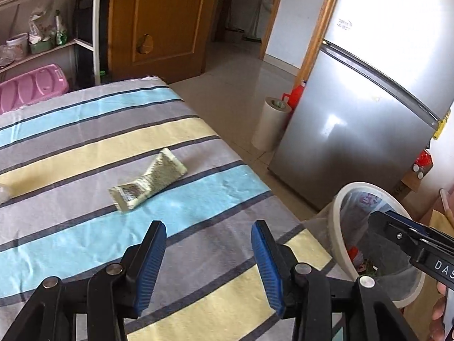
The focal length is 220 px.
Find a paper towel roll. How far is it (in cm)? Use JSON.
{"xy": [272, 122], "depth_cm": 100.4}
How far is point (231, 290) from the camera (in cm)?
15.8
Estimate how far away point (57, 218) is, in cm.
16.9
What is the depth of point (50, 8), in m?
0.66
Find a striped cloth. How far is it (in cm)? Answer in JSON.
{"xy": [209, 328], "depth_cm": 13.4}
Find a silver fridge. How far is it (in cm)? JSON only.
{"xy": [376, 122], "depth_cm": 56.7}
